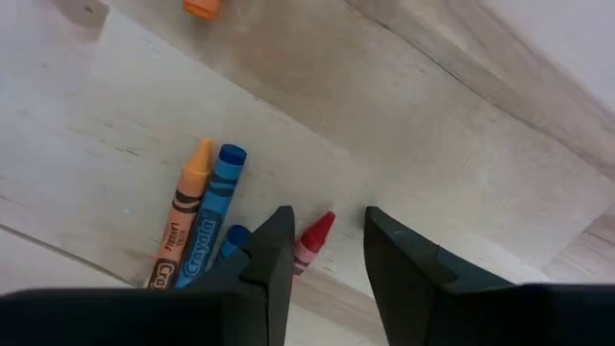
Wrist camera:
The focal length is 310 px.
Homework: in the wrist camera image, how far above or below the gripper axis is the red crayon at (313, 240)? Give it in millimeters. Down 8 millimetres.
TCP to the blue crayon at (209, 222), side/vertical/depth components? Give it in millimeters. Left 45 millimetres / up 2 millimetres / back 1 millimetre.
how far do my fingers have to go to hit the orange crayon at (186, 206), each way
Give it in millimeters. Left 52 millimetres / up 8 millimetres / forward 0 millimetres.
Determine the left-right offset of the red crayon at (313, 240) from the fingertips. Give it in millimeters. Left 9 millimetres.
